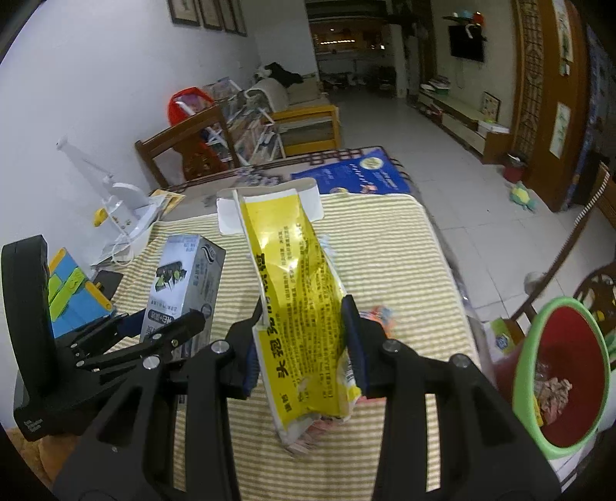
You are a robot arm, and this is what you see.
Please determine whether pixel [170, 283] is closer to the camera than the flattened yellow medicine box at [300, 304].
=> no
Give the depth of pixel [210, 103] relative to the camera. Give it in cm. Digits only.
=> 106.4
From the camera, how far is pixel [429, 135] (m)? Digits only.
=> 2.408
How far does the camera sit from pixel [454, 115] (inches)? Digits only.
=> 83.4
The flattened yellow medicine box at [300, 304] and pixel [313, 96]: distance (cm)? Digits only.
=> 335.0
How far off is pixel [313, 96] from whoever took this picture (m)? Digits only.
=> 2.792
